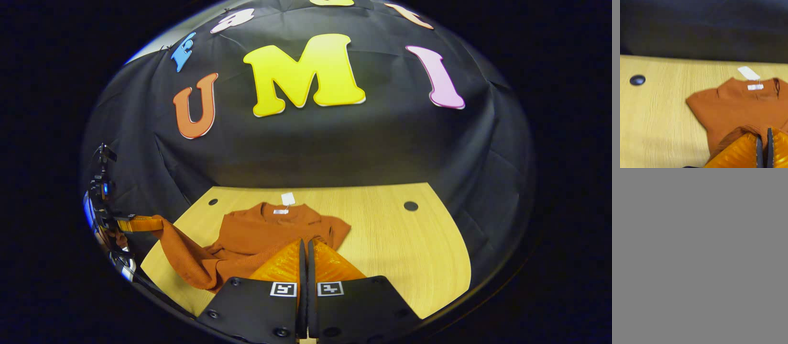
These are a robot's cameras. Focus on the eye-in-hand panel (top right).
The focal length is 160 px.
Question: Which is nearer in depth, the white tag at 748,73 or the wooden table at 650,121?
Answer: the wooden table

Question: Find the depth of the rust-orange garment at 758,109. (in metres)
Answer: 0.401 m

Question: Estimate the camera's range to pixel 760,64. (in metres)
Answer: 0.596 m

